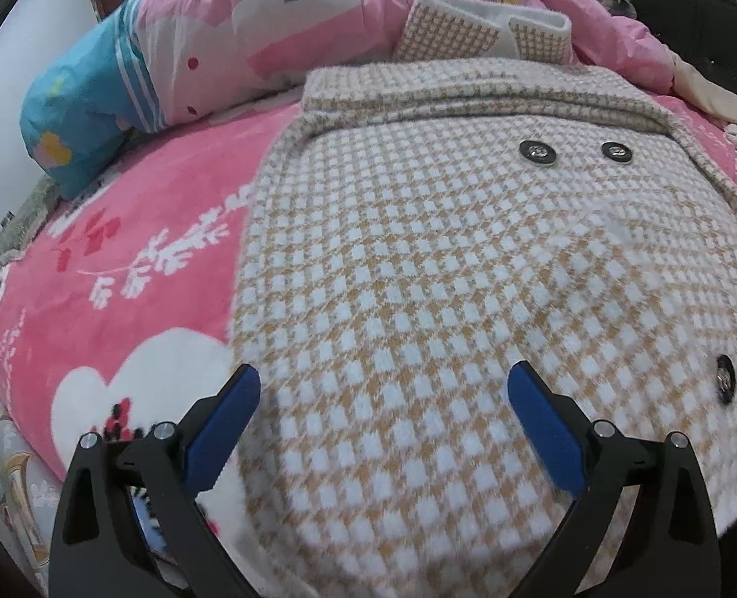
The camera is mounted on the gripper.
Input: How much is the distance from the tan-and-white houndstooth coat at <433, 272> to the pink bed blanket at <130, 242>? Tell me briefly.
Output: Close to 279 mm.
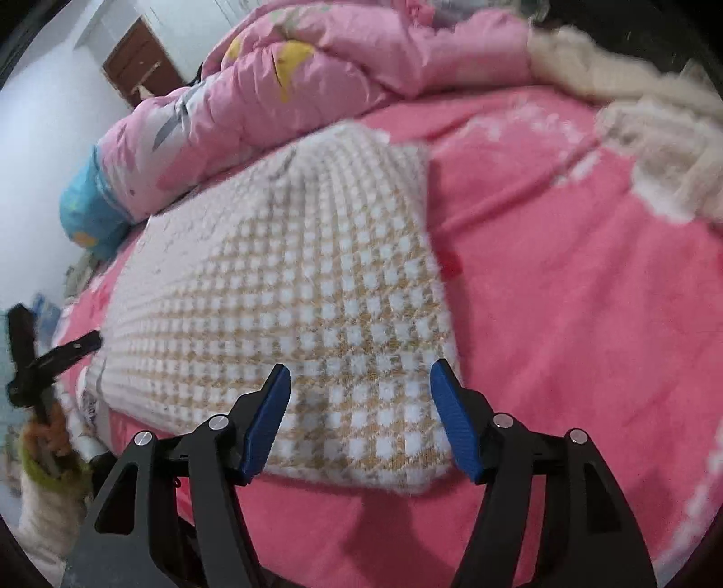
Input: How much is the distance from the spot at pixel <251, 470> to the spot at pixel <303, 162>? Tell me briefly.
Output: Close to 232 mm.
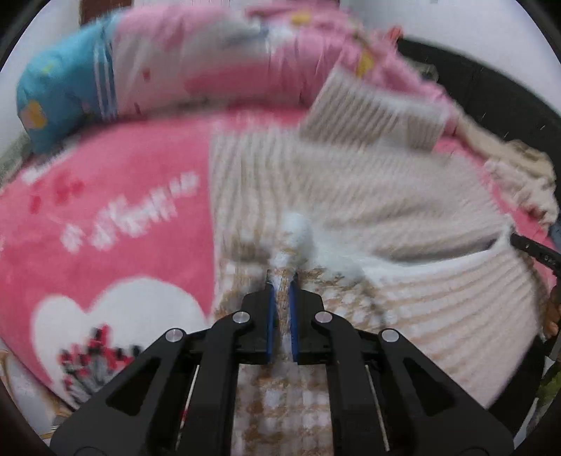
Input: How much is the distance from the pink bed cover at <105, 210> to the spot at pixel <349, 198>? Tell me briefly.
Output: Close to 261 mm.
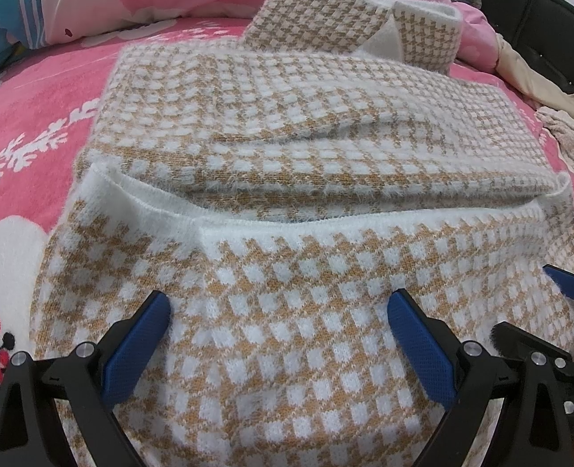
Input: How much is the distance from the spot at pixel <341, 436> to the tan-and-white checked fuzzy sweater at <322, 220>? Tell me briefly.
Output: Close to 93 mm.
